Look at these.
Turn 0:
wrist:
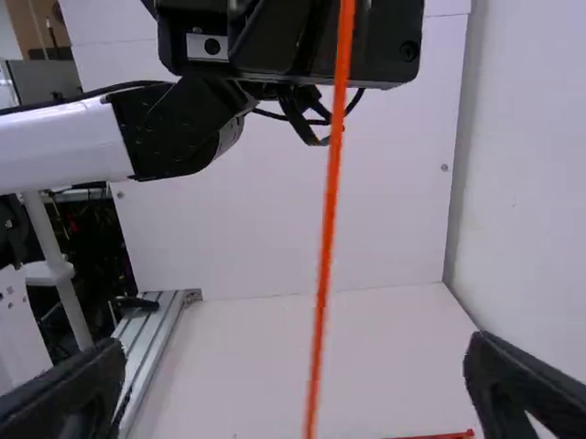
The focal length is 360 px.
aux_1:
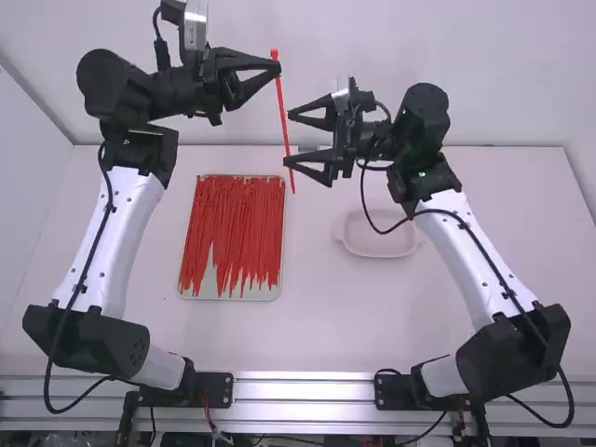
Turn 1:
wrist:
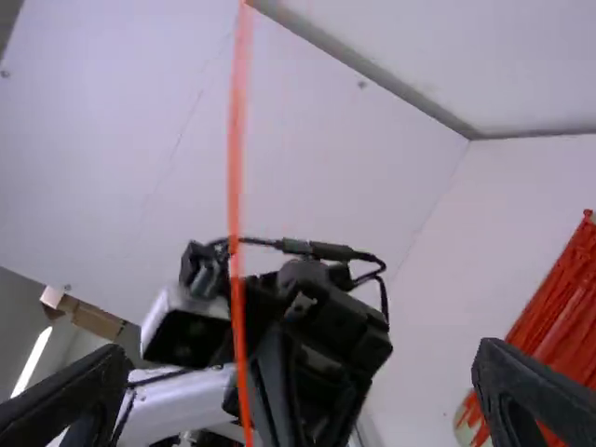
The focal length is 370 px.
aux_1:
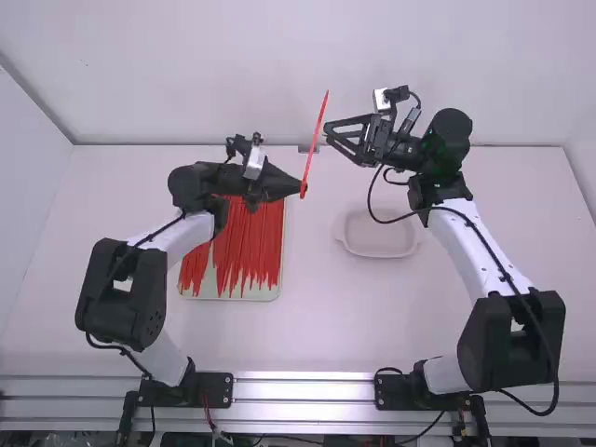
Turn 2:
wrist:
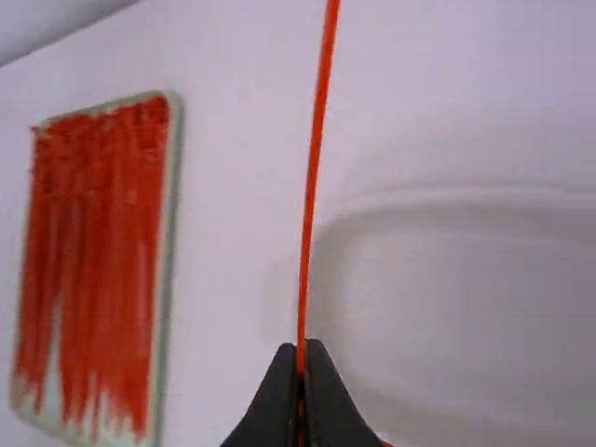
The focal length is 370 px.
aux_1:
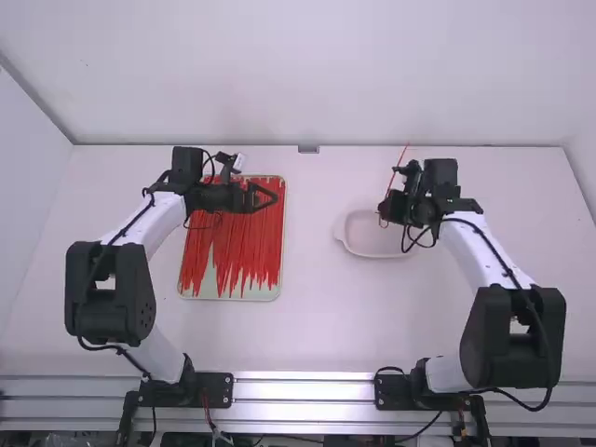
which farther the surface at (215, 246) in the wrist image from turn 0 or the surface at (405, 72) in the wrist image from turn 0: The surface at (215, 246) in the wrist image from turn 0.
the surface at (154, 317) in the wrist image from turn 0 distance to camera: 80.7cm.
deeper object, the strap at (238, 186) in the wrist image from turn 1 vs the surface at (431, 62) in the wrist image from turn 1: The strap at (238, 186) in the wrist image from turn 1.
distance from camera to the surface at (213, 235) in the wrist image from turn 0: 84.6cm.
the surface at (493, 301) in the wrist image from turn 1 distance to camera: 58.3cm.
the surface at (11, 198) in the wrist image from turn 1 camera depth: 79.0cm.
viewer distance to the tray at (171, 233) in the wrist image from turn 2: 35.0cm.
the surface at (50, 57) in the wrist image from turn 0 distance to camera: 214.2cm.
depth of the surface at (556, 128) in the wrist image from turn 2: 20.9cm.
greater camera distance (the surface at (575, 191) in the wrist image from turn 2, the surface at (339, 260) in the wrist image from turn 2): The surface at (339, 260) in the wrist image from turn 2.
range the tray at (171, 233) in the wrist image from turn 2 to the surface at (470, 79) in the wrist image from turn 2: 28.0cm.
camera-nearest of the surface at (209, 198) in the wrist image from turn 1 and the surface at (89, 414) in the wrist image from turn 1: The surface at (89, 414) in the wrist image from turn 1.
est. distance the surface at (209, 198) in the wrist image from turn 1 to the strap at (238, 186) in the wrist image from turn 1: 6.9cm.
